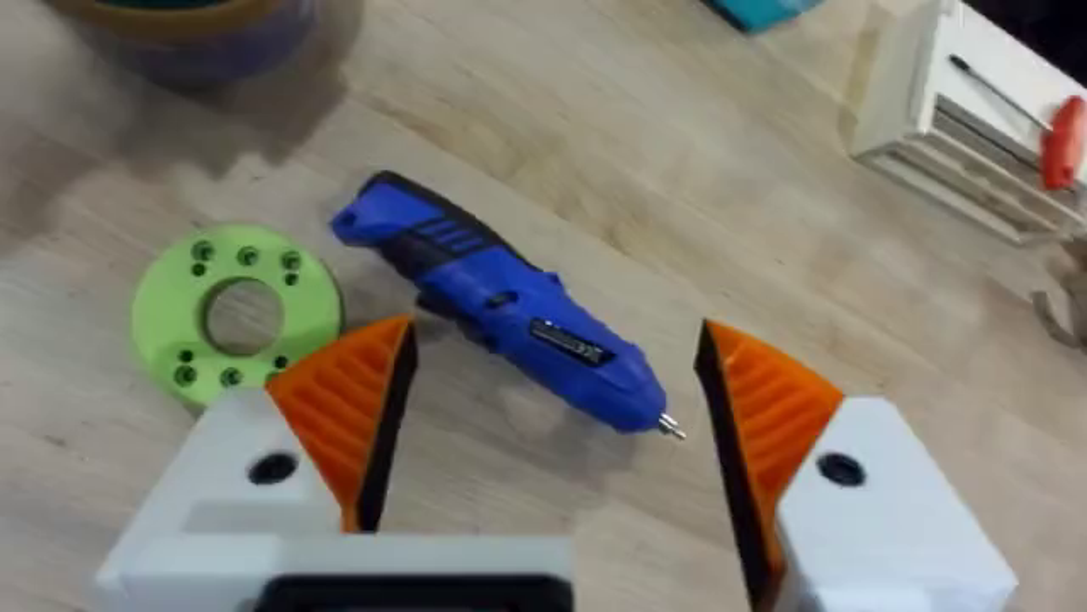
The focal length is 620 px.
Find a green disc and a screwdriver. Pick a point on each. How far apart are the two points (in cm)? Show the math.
Green disc: pixel (240, 315), depth ≈ 31.4 cm
Screwdriver: pixel (501, 315), depth ≈ 31.2 cm
Difference across the image ≈ 13.2 cm
Depth difference = 31.4 - 31.2 = 0.2 cm
Straight-line distance = √(difference across the image² + depth difference²) = √(13.2² + 0.2²) = 13.2 cm
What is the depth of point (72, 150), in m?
0.298
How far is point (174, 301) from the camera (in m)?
0.289
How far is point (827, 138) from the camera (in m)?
0.445
